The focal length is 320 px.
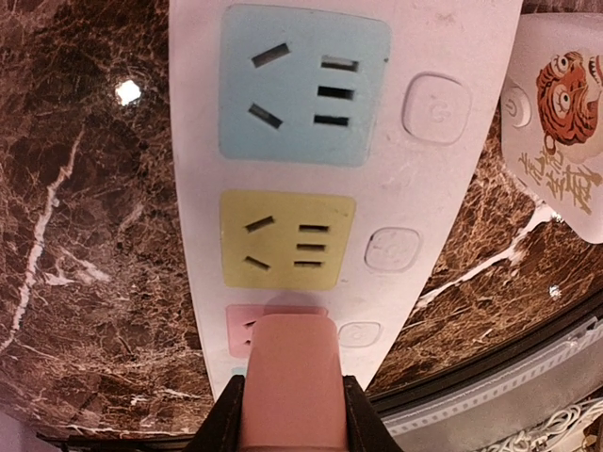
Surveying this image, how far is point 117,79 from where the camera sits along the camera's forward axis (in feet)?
0.27

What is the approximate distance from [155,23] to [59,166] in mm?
65

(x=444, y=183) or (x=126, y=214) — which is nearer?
(x=444, y=183)

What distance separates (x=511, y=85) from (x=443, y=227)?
0.172 feet

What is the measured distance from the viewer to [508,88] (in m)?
0.08

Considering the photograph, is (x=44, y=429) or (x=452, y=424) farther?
(x=44, y=429)

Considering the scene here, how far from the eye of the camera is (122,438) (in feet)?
0.97

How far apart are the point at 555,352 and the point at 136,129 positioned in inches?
13.79

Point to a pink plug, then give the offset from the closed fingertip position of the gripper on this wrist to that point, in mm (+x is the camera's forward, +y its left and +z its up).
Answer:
(293, 377), offset (-18, 0, 14)

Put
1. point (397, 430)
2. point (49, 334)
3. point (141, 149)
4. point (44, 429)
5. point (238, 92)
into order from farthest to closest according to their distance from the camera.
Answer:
point (44, 429)
point (397, 430)
point (49, 334)
point (141, 149)
point (238, 92)

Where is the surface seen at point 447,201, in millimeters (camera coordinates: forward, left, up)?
(78, -40, 7)

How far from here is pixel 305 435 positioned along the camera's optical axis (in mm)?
62

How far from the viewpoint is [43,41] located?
0.234ft

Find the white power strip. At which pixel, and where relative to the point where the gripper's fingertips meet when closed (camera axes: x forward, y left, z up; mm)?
(433,188), offset (-18, -35, 61)

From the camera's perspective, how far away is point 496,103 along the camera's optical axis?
0.06m

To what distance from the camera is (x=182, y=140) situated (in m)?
0.07

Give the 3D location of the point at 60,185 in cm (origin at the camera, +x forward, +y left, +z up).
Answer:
(10.3, 9.0, 1.6)

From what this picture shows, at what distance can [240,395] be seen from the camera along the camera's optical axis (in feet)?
0.26

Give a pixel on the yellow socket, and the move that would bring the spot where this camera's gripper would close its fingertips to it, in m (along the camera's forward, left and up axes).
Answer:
[287,239], offset (-0.010, 0.002, 0.049)

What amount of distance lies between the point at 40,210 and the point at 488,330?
0.845ft
